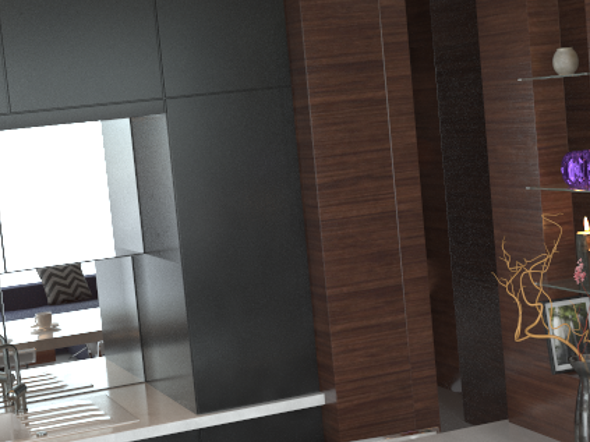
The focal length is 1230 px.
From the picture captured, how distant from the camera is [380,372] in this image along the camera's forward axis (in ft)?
15.2

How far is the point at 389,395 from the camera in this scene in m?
4.65

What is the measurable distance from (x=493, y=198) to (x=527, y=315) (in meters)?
0.39

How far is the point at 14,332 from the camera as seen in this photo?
4.88m

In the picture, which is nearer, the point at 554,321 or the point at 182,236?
the point at 554,321

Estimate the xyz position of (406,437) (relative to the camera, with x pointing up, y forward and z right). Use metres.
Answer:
(-0.72, 4.12, 0.37)

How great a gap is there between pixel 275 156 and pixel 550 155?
1.16m

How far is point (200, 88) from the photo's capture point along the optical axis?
443 cm

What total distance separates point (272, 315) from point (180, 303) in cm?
35

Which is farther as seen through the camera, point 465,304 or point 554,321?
point 465,304

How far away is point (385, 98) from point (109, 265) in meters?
1.34

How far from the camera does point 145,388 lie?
16.4 feet

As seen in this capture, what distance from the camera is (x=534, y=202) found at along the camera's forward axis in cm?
378

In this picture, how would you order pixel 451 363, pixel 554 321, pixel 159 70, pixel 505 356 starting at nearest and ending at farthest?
pixel 554 321 < pixel 505 356 < pixel 159 70 < pixel 451 363

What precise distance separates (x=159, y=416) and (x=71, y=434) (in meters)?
0.34

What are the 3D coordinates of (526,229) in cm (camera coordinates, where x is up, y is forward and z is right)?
(-3, 384, 71)

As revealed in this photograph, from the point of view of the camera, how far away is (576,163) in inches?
142

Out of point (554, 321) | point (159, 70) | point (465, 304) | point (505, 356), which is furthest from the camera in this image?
point (465, 304)

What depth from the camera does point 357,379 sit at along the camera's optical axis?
459cm

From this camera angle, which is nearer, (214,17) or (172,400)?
(214,17)

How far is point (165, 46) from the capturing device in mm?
4370

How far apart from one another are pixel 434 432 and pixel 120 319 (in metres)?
1.52

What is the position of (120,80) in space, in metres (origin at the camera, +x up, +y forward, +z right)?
(0.50, 4.31, -0.61)
